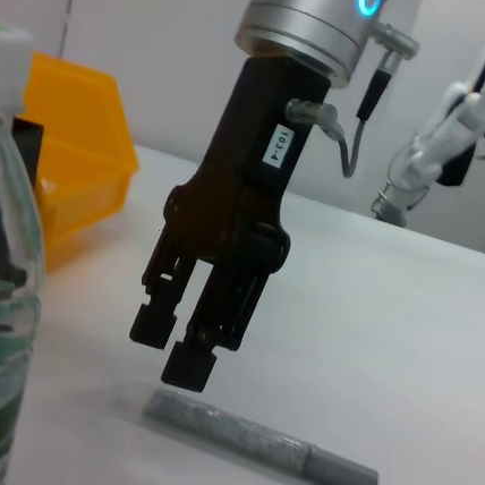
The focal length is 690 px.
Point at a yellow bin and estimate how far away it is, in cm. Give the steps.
Location: (87, 164)
Edges: (64, 61), (94, 222)
Apparent size = √((94 − 64)² + (222 − 61)²) = 164 px
Actual size ≈ 12.5 cm
Depth = focal length × actual size / apparent size = 690 × 12.5 / 164 = 52.6 cm
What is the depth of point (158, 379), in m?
0.37
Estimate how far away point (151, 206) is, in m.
0.64
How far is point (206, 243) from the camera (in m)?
0.30
